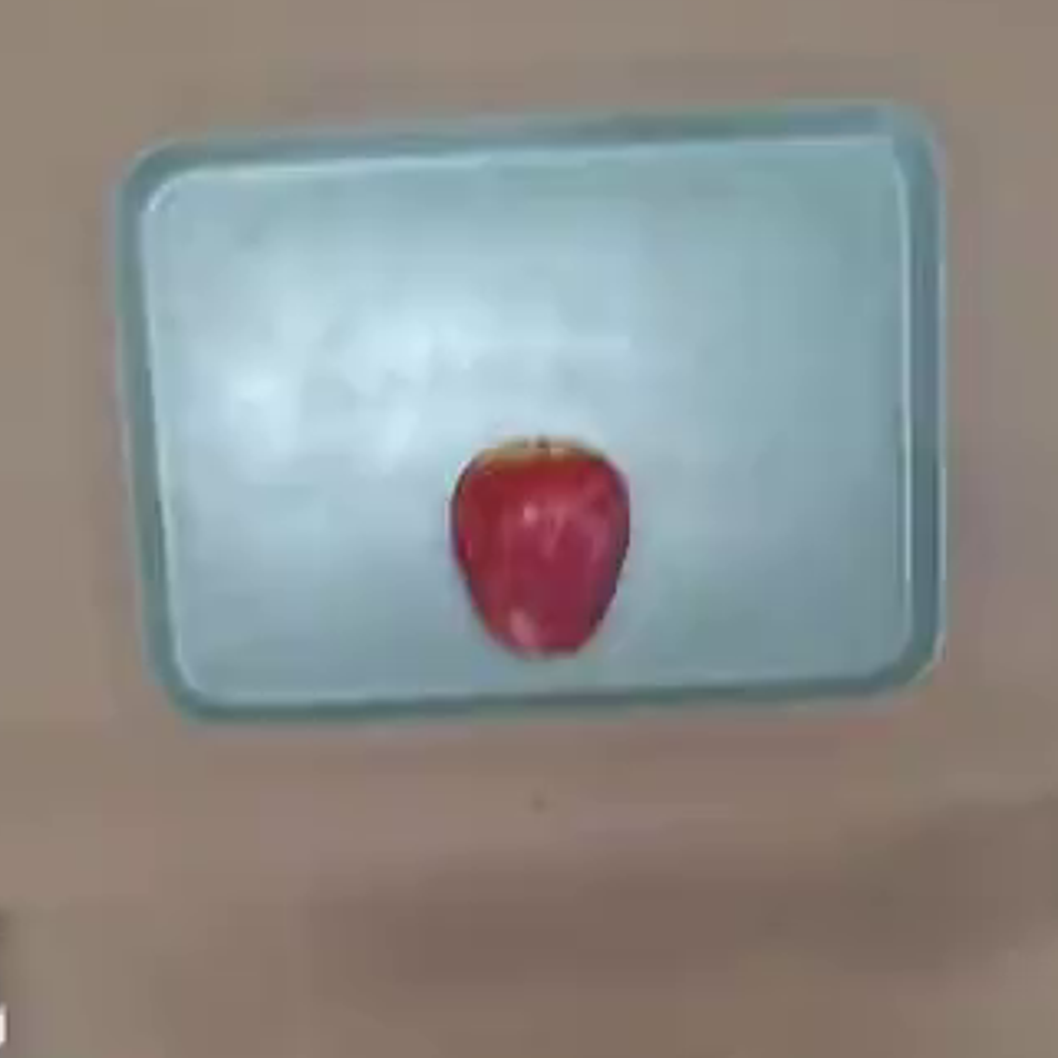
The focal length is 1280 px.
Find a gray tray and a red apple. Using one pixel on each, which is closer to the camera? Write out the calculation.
Gray tray: at (680, 291), depth ≈ 54.9 cm
Red apple: at (542, 519), depth ≈ 48.8 cm
Comparison: 48.8 < 54.9
Closer: red apple
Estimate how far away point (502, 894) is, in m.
0.58
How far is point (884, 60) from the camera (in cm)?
53.6
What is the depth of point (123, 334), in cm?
55.5
